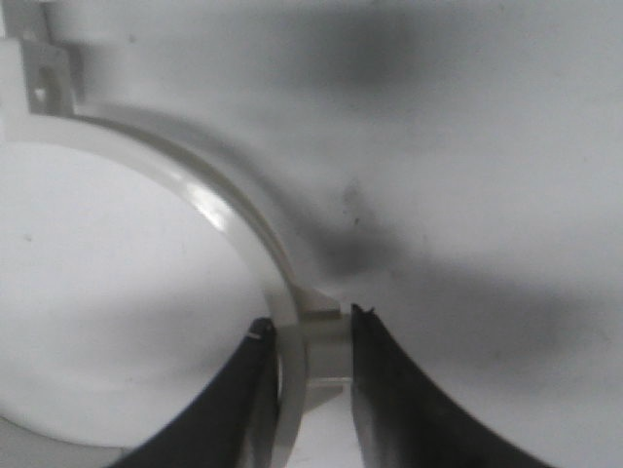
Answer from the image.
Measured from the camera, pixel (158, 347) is 146 millimeters away.
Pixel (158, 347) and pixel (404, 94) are 104 millimeters apart.
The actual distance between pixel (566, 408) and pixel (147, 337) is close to 136 millimeters.
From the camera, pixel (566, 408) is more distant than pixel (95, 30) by 34 millimeters.
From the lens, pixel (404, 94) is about 132 millimeters away.
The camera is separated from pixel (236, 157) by 133 millimeters.
